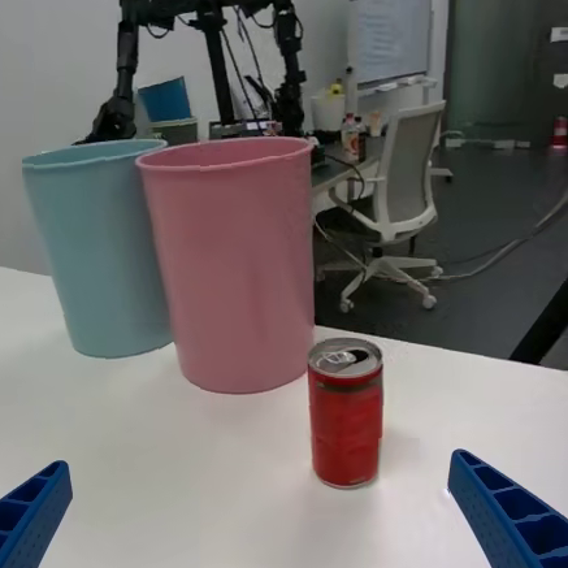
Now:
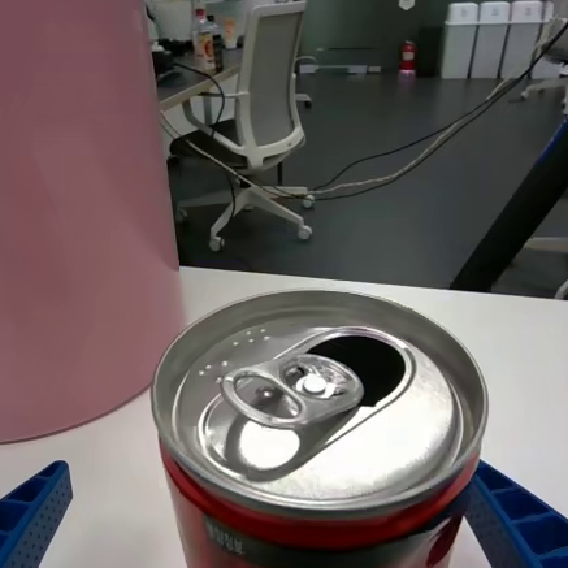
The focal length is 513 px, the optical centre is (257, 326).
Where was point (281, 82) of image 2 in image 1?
[417, 169]
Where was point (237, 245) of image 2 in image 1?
[364, 308]
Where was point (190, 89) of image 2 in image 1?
[336, 178]
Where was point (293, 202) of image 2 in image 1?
[421, 272]
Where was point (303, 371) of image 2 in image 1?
[342, 358]
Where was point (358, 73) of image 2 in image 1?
[505, 148]
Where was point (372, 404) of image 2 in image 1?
[355, 366]
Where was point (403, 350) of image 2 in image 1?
[368, 356]
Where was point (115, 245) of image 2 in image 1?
[289, 317]
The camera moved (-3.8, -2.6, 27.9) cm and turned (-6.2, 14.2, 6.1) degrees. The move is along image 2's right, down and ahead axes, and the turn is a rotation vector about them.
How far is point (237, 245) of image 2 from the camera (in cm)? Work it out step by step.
Match in image 1: (364, 308)
Lens distortion: small
With the camera's turn undone = (364, 308) rotated by (6.2, -14.2, -6.1) degrees = (230, 248)
Parallax in x = 230 - 237 = -7 px, too small to triangulate
Depth by eye ~ 235.4 cm
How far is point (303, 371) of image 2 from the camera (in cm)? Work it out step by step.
Match in image 1: (342, 358)
Lens distortion: small
With the camera's turn undone = (342, 358) rotated by (6.2, -14.2, -6.1) degrees = (214, 300)
Parallax in x = 214 - 303 = -89 px
Pixels from centre = 214 - 257 = -43 px
Depth = (focal length * move right - pixels from centre * move ahead) / parallax = (513 * (-3.8) - (-43) * 27.9) / (-89) = (-1949.4 - (-1199.7)) / (-89) = -749.7 / (-89) = 8.4 cm
